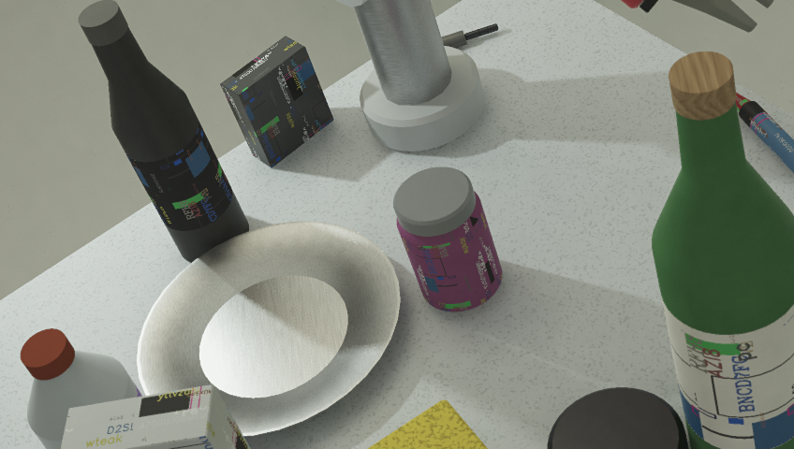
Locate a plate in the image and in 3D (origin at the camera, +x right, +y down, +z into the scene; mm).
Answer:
(273, 322), at (-92, 73, 1028)

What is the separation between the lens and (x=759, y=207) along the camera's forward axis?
0.693m

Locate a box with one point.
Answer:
(277, 101)

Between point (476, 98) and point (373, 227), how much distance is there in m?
0.139

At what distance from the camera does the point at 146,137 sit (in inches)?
39.38

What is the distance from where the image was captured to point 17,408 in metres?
1.041

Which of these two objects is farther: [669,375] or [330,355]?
[330,355]

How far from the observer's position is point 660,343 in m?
0.925

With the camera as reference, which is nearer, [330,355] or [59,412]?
[59,412]

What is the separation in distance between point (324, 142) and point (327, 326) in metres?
0.210

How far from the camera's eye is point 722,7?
75.3 cm

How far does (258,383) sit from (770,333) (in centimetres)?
39.7

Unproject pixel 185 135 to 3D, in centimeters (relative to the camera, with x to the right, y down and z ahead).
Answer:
(-15.6, -6.6, 101.6)

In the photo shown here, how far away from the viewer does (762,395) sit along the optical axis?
76.5 cm

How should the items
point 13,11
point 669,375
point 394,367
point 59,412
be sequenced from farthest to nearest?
point 13,11 → point 394,367 → point 669,375 → point 59,412

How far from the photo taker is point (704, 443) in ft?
2.692

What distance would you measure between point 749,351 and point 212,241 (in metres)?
0.481

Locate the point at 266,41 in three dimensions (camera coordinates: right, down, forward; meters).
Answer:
(-0.235, -0.329, 2.476)

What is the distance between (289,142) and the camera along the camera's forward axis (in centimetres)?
115.7
